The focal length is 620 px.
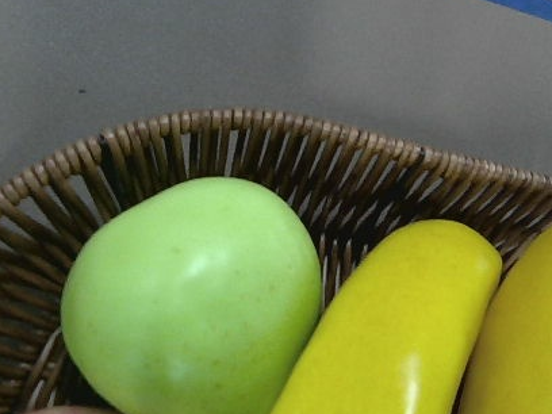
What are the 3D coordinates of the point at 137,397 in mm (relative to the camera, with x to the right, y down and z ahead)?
(-34, 47, 156)

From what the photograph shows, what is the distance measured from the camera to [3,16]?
20.8 cm

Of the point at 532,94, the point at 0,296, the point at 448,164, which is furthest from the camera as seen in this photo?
the point at 532,94

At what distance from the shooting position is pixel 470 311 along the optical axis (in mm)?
145

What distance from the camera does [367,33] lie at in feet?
0.818

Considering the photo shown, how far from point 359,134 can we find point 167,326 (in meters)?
0.091

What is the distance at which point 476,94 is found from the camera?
0.264m

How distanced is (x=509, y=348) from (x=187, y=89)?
143 mm

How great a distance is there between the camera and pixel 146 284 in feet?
0.497

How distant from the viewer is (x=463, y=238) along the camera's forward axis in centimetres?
15.8

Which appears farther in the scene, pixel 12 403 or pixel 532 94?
pixel 532 94

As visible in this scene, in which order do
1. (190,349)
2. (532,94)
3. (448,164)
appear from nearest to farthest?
1. (190,349)
2. (448,164)
3. (532,94)

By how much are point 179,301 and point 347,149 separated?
81 mm

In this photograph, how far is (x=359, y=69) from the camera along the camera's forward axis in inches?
9.76

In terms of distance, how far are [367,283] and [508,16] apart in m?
0.177

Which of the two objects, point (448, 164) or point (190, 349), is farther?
point (448, 164)

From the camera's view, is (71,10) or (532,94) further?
(532,94)

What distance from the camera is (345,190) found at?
22.1 centimetres

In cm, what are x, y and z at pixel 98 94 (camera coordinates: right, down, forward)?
(-6.3, -4.0, 21.7)

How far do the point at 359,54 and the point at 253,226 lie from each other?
0.375 feet

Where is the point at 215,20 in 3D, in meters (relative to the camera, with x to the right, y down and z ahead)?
(-0.022, -0.070, 0.231)

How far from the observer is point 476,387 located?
0.455 ft
